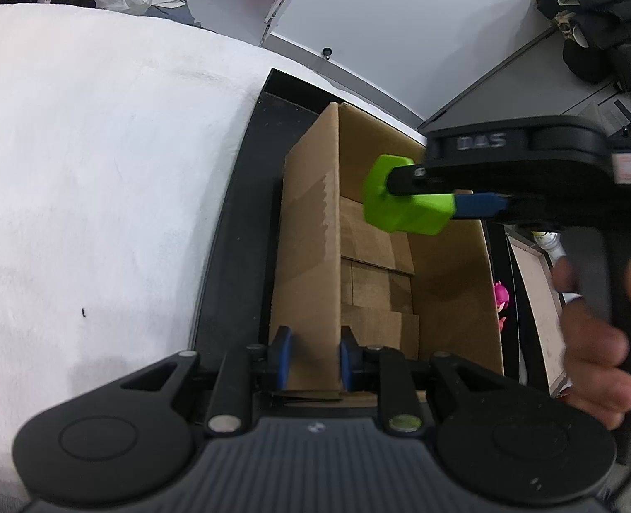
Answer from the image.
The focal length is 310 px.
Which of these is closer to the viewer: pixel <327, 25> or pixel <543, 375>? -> Pixel <543, 375>
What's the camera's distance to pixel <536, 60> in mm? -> Approximately 876 mm
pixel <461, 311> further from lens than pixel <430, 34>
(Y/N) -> N
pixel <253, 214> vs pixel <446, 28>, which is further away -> Pixel <446, 28>
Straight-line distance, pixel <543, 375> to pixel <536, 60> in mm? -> Approximately 1308 mm
